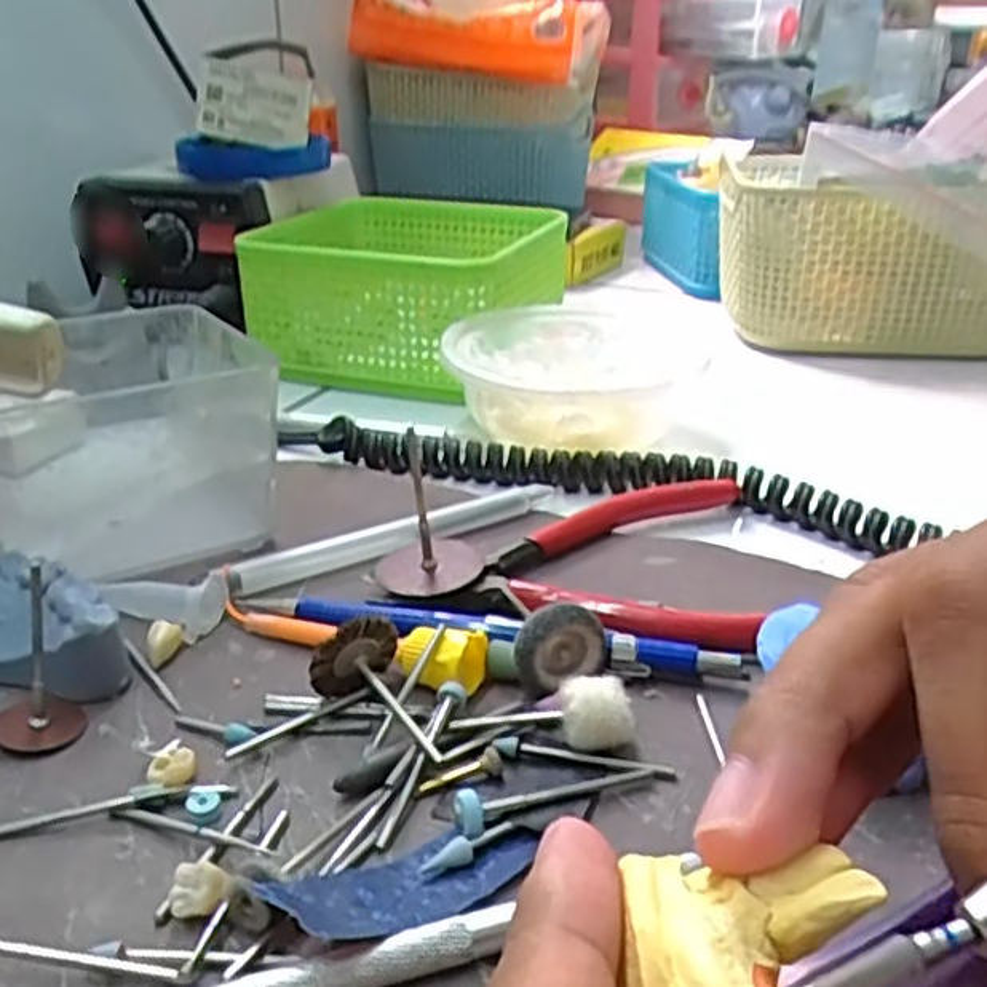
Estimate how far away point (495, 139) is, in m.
0.697
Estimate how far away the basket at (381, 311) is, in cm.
50.1
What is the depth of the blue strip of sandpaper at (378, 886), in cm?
19.7
